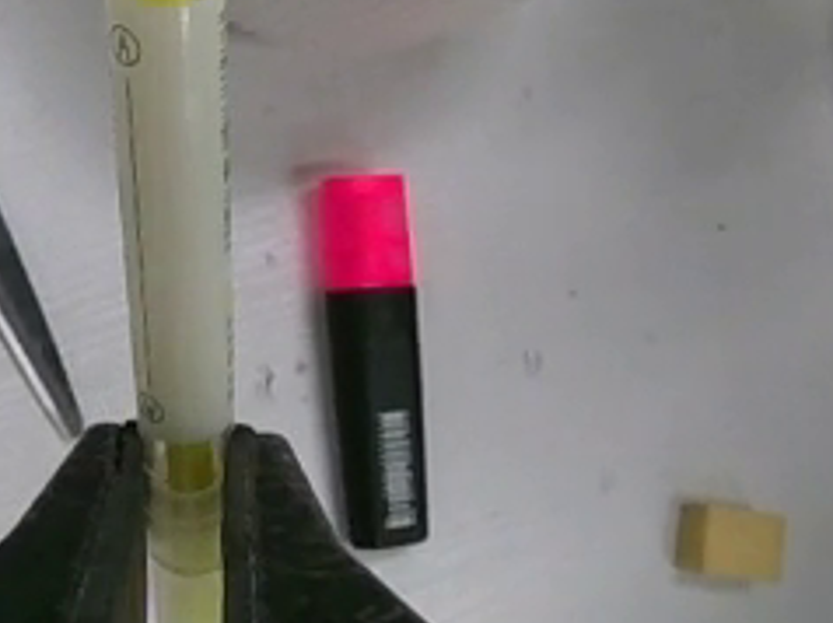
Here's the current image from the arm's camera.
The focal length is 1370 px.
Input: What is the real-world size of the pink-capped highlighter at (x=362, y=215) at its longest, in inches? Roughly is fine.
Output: Looks like 4 inches.
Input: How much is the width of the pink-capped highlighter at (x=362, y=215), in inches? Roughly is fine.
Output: 1 inch
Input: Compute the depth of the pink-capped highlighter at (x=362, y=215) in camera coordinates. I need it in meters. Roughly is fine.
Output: About 0.38 meters.
